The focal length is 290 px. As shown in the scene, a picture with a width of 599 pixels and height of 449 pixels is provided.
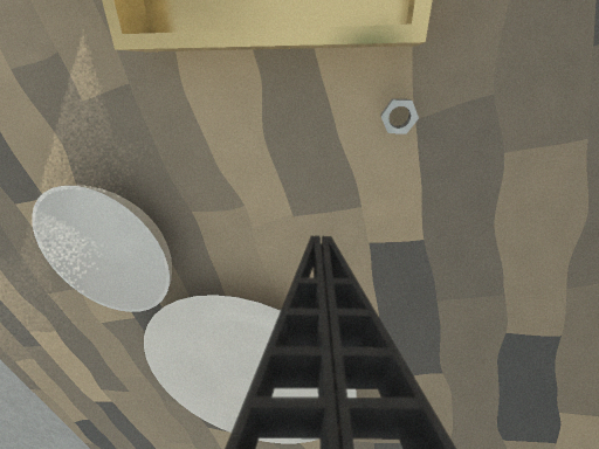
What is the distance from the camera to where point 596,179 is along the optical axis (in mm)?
182

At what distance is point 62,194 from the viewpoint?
245 mm

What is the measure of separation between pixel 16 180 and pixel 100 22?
0.18 meters

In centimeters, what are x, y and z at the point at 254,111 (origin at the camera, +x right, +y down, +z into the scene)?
(-3.1, -7.9, 20.5)

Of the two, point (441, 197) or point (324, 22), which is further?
point (441, 197)

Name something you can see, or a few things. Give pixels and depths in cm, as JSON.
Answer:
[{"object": "bowl", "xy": [103, 247], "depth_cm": 29.3}, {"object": "plate", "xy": [213, 356], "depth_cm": 34.0}, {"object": "nut", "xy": [406, 123], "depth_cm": 18.4}]

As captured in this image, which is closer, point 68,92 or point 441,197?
point 441,197

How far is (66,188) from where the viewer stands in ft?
0.75

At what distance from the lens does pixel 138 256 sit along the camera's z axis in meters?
0.29

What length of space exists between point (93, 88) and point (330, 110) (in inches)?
7.09

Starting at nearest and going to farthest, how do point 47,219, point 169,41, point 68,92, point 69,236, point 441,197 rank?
point 169,41 → point 441,197 → point 68,92 → point 47,219 → point 69,236

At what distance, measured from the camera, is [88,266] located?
293 millimetres

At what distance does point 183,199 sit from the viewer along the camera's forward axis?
0.826 ft

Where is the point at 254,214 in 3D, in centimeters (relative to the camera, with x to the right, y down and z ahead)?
(-3.7, -0.8, 24.4)

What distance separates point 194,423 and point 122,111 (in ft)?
1.43

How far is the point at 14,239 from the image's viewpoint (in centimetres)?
32.1

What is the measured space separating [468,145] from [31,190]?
378mm

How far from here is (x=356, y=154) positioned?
205 mm
